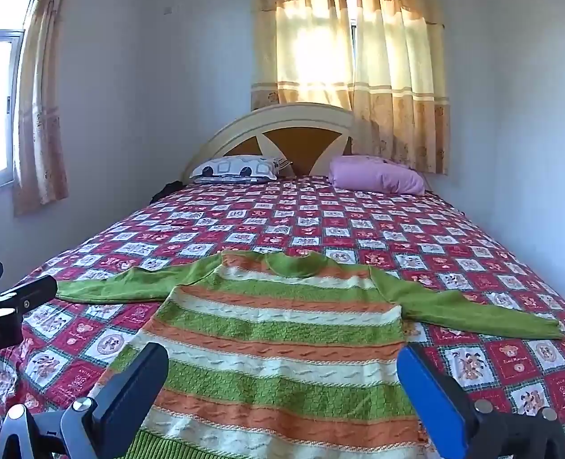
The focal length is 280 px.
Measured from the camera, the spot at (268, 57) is 1.76 meters away.
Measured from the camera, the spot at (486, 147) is 1.69 meters away.
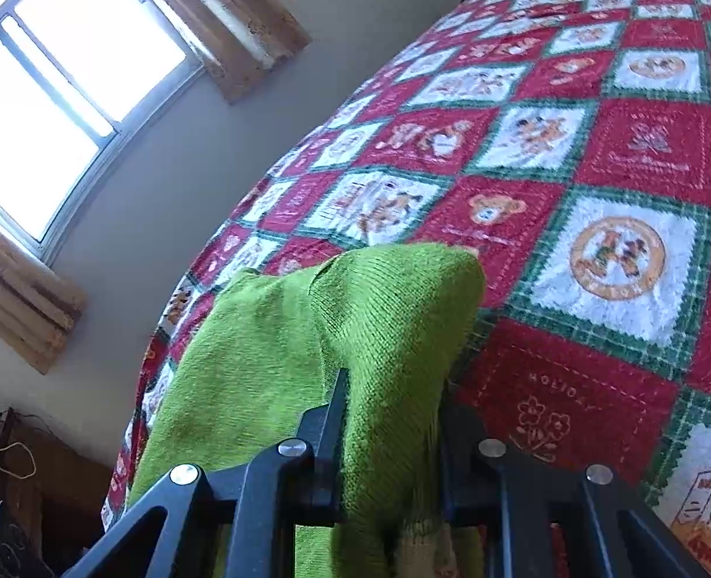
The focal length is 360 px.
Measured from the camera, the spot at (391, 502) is 0.08 meters away.
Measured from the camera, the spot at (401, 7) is 1.27 meters away.
